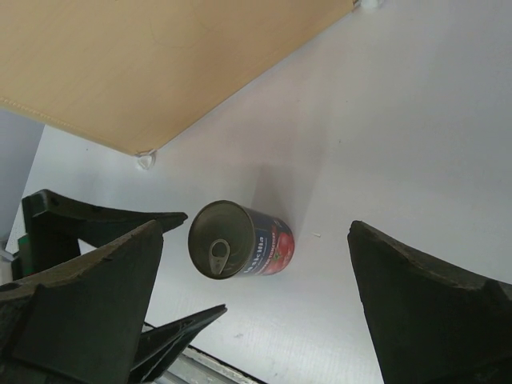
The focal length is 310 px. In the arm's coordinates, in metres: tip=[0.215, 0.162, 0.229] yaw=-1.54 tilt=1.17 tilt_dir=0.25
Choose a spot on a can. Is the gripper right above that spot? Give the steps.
Can: pixel (235, 240)
Going straight down, the gripper lands at: (347, 246)
Offset right in the picture ≈ -0.081 m
Offset up in the picture ≈ 0.003 m
Picture right, in the arm's axes = (cos(yaw), sin(yaw)) = (cos(-1.54), sin(-1.54)) = (0.031, -1.000)
Picture up, in the arm's axes = (-sin(yaw), cos(yaw)) = (1.000, 0.031)
Move = offset right * picture right + offset up * picture up = -0.081 * (0.031, -1.000) + 0.003 * (1.000, 0.031) = (0.000, 0.081) m
Target = tip + move = (0.215, 0.162) + (0.000, 0.081) = (0.215, 0.243) m
Length of the move = sqrt(0.000^2 + 0.081^2) = 0.081 m
Lined up (within 0.02 m)? 0.081 >= 0.02, so no
